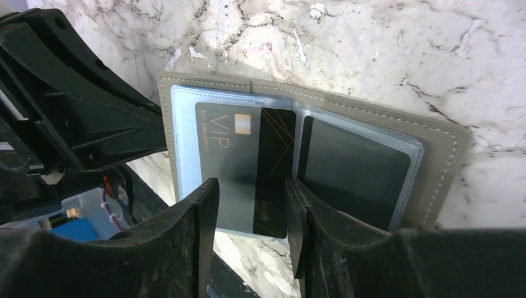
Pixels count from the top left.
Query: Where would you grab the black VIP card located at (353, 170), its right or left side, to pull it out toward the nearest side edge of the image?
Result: right
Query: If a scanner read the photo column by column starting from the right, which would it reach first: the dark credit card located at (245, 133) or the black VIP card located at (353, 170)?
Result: the black VIP card
